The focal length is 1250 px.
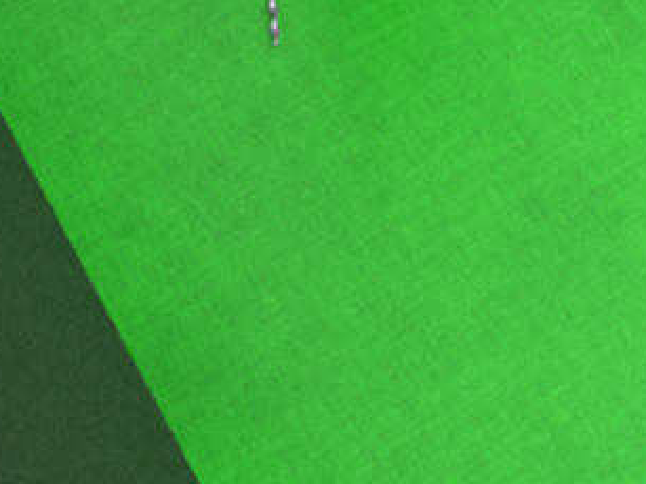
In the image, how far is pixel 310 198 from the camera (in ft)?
1.682

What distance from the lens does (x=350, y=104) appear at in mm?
520

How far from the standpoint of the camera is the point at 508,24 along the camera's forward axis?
0.518m

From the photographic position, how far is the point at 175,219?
51.9cm
